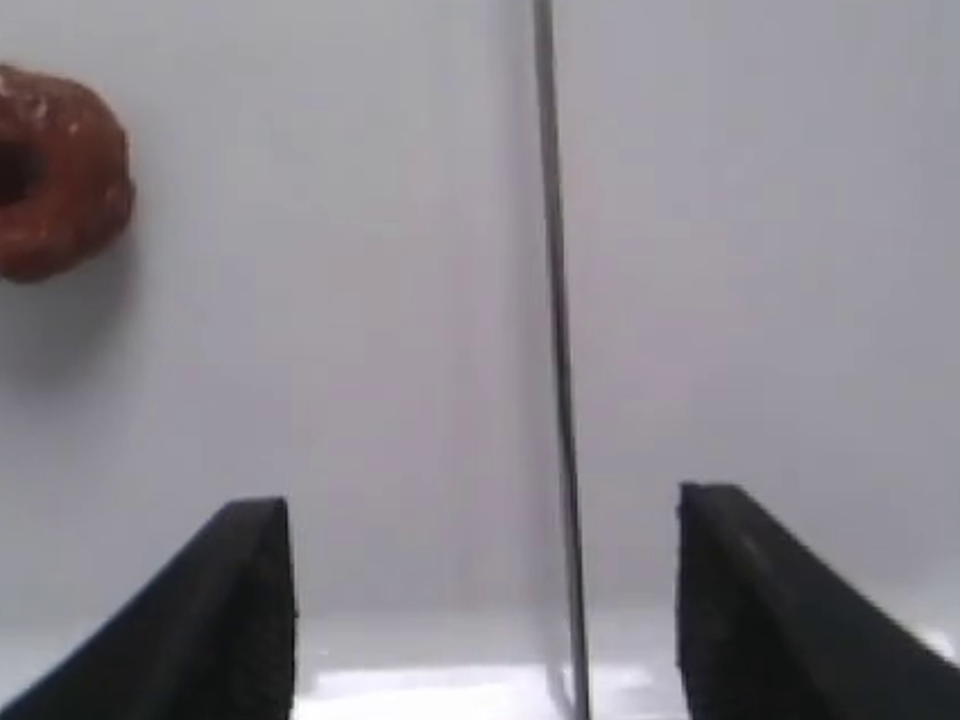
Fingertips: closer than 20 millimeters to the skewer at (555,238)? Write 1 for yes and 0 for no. 0
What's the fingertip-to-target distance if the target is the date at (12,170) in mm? Close to 68 millimeters.
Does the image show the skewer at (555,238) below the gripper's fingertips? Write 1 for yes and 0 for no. 0.
